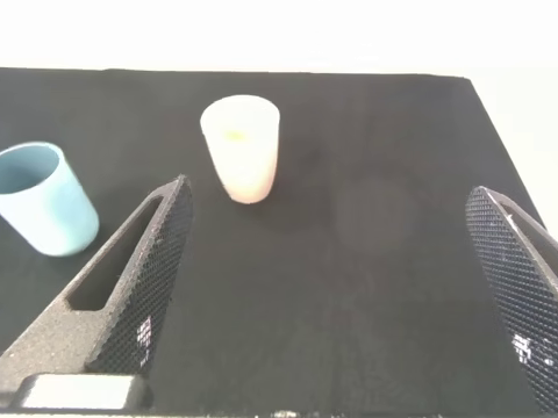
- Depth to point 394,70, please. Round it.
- Roughly 0.64m.
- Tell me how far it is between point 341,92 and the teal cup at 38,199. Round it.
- Estimated: 0.44m.
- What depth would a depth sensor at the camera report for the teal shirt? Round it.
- There isn't a teal shirt in this view.
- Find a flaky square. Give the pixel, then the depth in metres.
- No flaky square in view, so I can't say.
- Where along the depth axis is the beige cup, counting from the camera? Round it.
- Approximately 0.37m.
